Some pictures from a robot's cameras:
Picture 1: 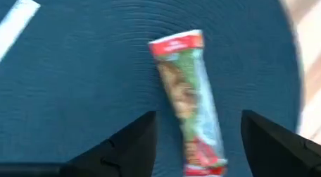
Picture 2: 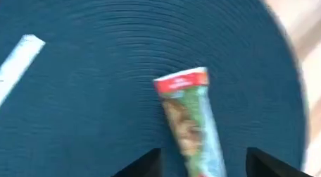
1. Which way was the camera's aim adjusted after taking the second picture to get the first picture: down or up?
down
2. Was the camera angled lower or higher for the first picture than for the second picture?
lower
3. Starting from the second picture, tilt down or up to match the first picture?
down
